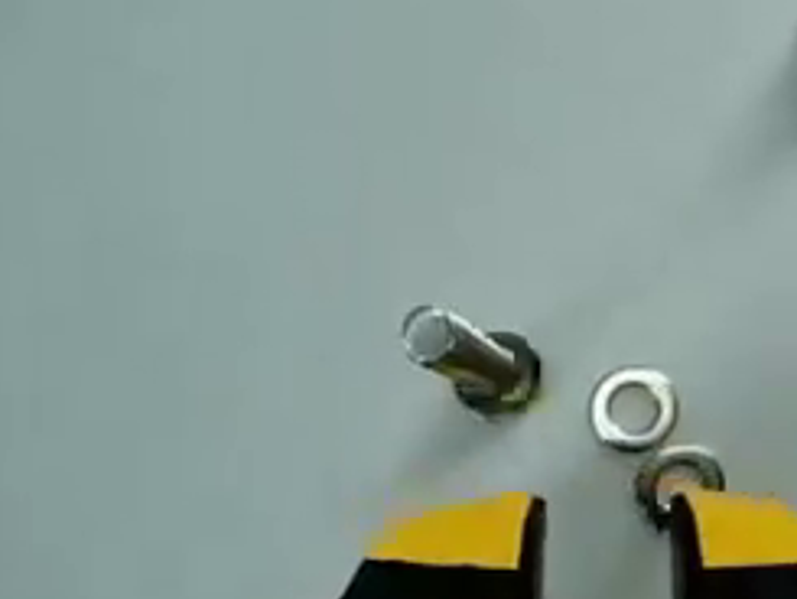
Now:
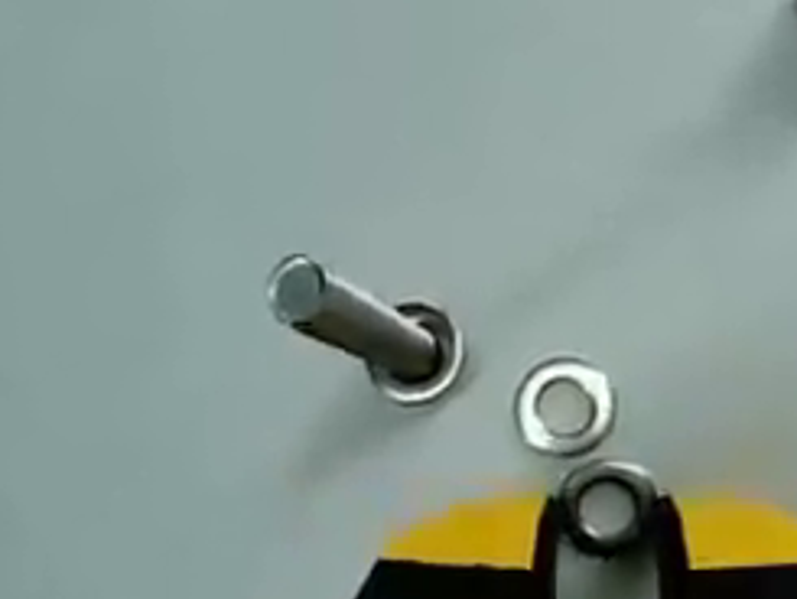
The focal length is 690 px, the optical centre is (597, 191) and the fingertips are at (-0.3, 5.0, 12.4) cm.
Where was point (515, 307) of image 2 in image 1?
[579, 324]
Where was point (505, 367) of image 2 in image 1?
[578, 377]
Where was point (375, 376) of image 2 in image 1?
[462, 394]
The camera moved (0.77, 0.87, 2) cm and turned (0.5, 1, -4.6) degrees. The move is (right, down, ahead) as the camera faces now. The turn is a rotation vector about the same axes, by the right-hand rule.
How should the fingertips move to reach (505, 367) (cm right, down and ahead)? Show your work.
In image 1: (578, 377)
Lens distortion: small
Without the rotation = (578, 377) rotated by (-0.5, -1, 4.6) degrees = (551, 381)
Shift in x = 551 - 505 = 46 px
Pixels from centre = 551 - 597 = -46 px
Depth = (focal length * move right - pixels from centre * move ahead) / shift = (690 * 0.77 - (-46) * 2) / 46 = (531.3 - (-92)) / 46 = 623.3 / 46 = 13.5 cm
Right of the camera = (x - centre x) * depth / focal length = (505 - 597) * 13.5 / 690 = -1.8 cm
Down from the camera = (y - centre y) * depth / focal length = (367 - 191) * 13.5 / 690 = 3.4 cm
From the fingertips = (right, down, depth) - fingertips = (-1.8, 3.4, 13.5) - (-0.3, 5.0, 12.4) = (-1.5, -1.6, 1.1) cm
Would the fingertips close on that exact spot? maybe
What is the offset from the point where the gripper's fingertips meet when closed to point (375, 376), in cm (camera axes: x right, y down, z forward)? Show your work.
In image 1: (462, 394)
Lens distortion: too large to triangulate
Depth ≈ 13.2 cm
Right of the camera ≈ -4.5 cm
Down from the camera ≈ 3.8 cm
From the fingertips = (right, down, depth) - fingertips = (-4.5, 3.8, 13.2) - (-0.3, 5.0, 12.4) = (-4.2, -1.2, 0.8) cm
Would the fingertips close on that exact spot? maybe
